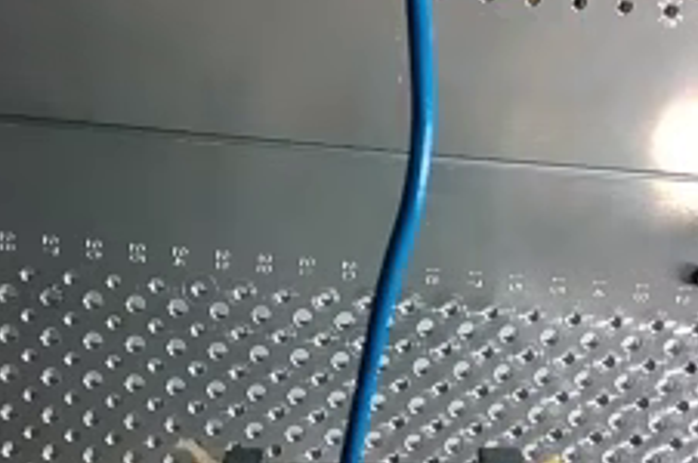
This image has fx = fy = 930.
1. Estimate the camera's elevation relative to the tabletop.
433 mm
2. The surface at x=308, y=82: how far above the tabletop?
0 mm
